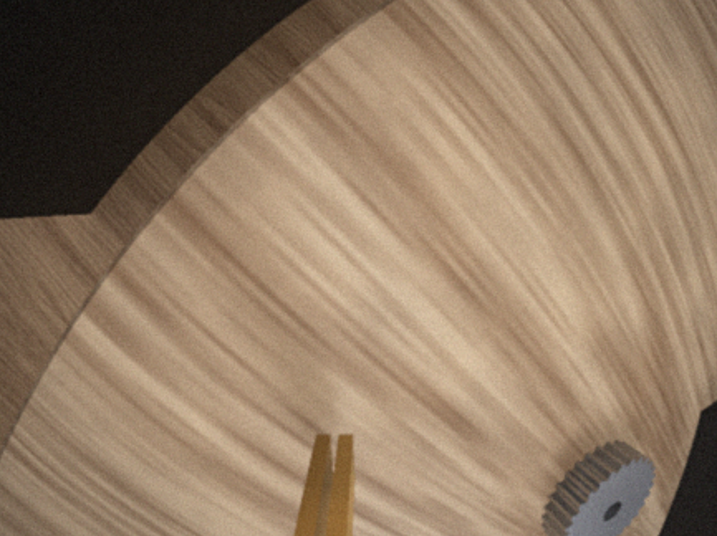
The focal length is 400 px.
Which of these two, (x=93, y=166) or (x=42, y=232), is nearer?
(x=93, y=166)

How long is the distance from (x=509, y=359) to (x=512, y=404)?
17 mm

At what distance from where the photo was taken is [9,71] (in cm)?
26.3

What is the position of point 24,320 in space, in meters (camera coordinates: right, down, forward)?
(-0.849, 0.122, 0.746)

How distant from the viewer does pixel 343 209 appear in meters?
0.102

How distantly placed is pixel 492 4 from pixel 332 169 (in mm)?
76

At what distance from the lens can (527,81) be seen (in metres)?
0.107

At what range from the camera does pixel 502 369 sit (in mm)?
119

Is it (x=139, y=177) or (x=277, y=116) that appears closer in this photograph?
(x=277, y=116)

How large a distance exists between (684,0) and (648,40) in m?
0.057

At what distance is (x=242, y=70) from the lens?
2.563 ft

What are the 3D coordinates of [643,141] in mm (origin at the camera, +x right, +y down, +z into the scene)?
(108, -50, 119)

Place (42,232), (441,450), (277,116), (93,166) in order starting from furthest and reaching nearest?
(42,232), (93,166), (441,450), (277,116)

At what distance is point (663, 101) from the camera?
0.391 feet

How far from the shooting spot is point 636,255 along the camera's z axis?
0.125 meters

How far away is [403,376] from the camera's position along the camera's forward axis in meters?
0.112

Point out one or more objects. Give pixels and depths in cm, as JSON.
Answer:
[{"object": "gear", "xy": [593, 497], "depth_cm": 11.8}]

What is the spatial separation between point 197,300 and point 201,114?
2.696ft
